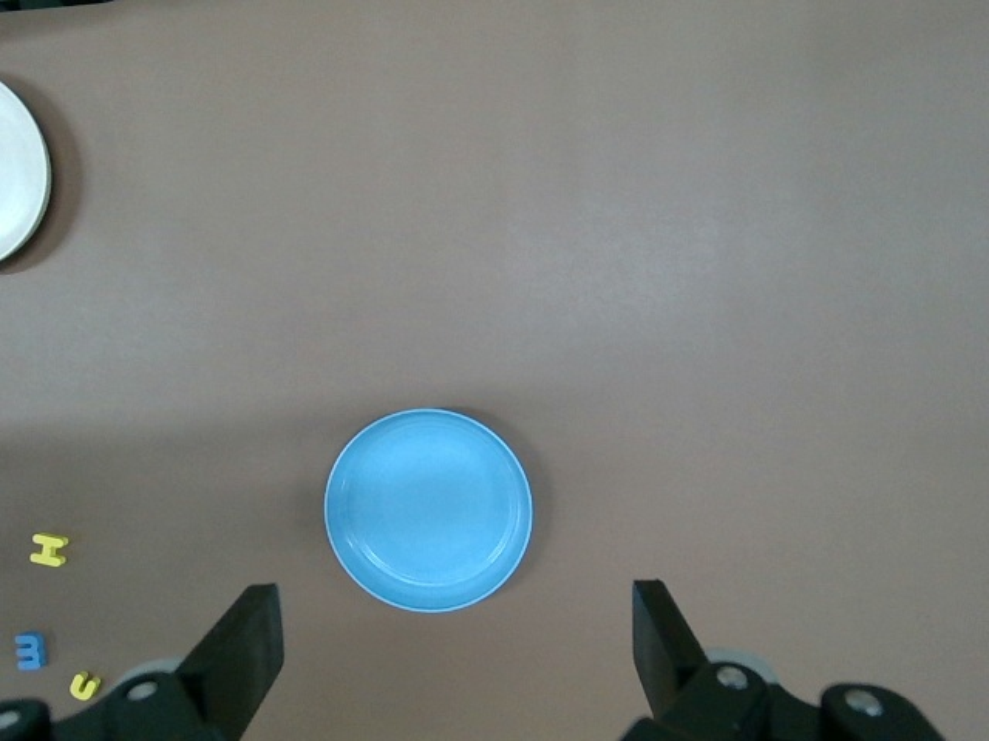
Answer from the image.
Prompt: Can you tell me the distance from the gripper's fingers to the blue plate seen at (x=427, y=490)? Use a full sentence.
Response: The straight-line distance between the gripper tips and the blue plate seen at (x=427, y=490) is 42.6 centimetres.

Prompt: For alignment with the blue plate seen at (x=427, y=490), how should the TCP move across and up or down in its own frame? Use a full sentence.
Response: It's 5.4 centimetres to the left and 10.2 centimetres down in the gripper's frame.

